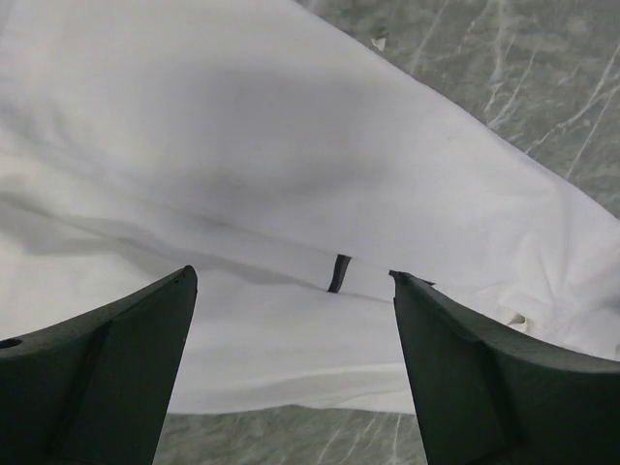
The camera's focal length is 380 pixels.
Operator: If you want to line up with the white cloth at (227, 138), is it a left or a right move?
A: left
B: right
Robot: A
Operator: how far ahead of the gripper tips is the white cloth along its axis
A: 160 millimetres
B: 536 millimetres
C: 292 millimetres
D: 87 millimetres
Robot: D
